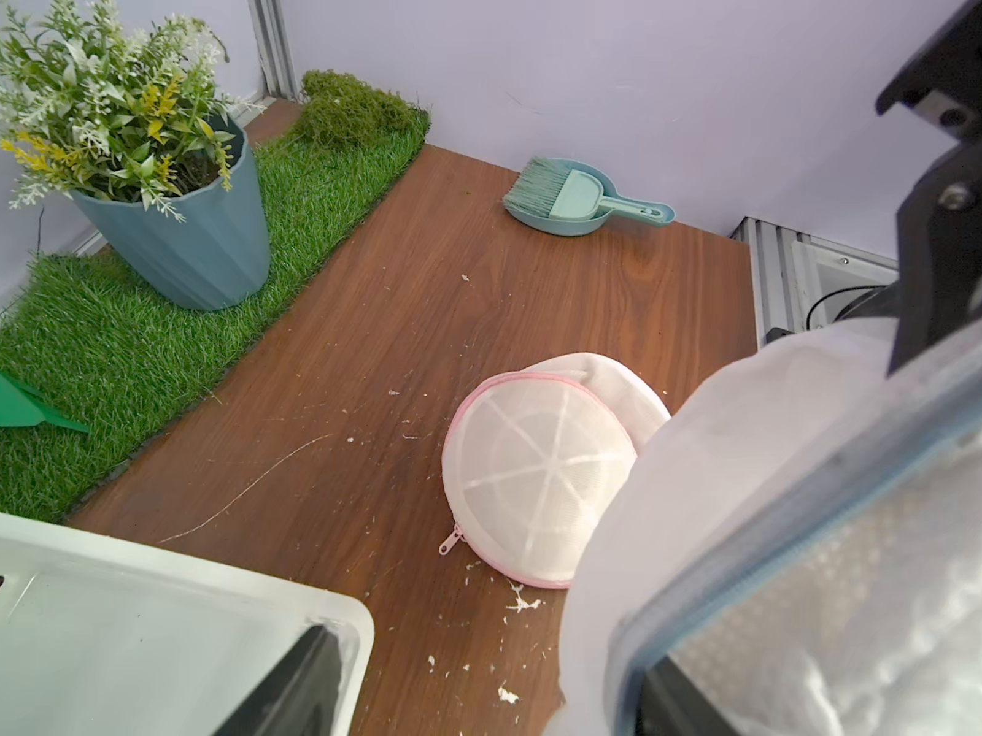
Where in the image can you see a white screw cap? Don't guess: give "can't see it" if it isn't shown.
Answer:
can't see it
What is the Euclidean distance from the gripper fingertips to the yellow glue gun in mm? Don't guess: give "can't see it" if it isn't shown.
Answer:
can't see it
